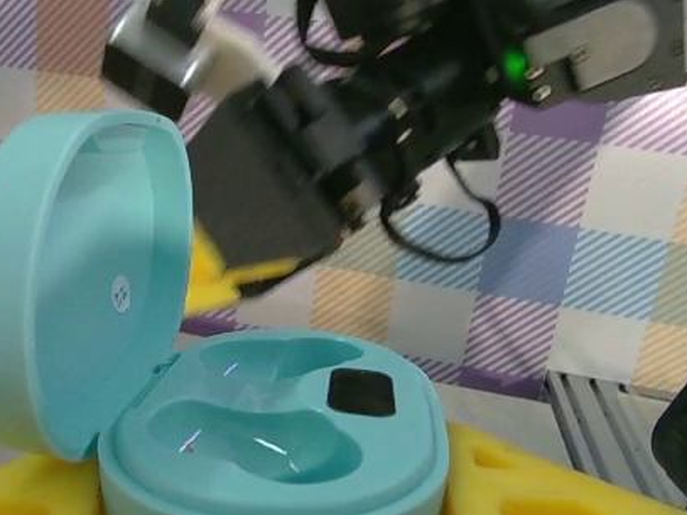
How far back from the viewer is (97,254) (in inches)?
3.26

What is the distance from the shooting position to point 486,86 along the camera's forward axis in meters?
0.301

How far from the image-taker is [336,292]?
75.9 cm

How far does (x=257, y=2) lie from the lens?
67.2 cm

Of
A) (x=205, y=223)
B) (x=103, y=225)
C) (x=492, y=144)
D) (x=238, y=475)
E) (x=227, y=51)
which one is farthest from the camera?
(x=492, y=144)

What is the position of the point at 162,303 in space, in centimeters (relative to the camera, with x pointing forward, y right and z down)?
(9.8, -2.7, 0.7)

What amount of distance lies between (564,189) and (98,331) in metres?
0.671

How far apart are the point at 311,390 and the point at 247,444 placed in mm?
11

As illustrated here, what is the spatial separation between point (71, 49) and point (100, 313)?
722 millimetres

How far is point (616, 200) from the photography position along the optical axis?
2.285 feet

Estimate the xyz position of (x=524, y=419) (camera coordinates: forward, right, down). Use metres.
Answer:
(0.655, 0.168, 0.152)

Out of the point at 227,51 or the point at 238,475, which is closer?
the point at 238,475

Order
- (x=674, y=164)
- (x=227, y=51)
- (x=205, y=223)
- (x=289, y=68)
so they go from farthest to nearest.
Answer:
(x=674, y=164), (x=227, y=51), (x=289, y=68), (x=205, y=223)

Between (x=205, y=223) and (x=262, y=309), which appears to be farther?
(x=262, y=309)

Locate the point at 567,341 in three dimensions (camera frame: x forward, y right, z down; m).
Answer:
(0.748, 0.239, 0.090)

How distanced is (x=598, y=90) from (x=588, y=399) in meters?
0.498

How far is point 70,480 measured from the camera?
0.229 ft

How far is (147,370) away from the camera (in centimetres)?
8.9

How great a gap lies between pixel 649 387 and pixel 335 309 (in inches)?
13.58

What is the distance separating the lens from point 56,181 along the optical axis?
5.9 cm

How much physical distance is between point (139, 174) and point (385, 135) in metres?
0.188

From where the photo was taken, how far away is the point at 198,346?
9.8 centimetres

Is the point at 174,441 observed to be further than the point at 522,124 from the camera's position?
No
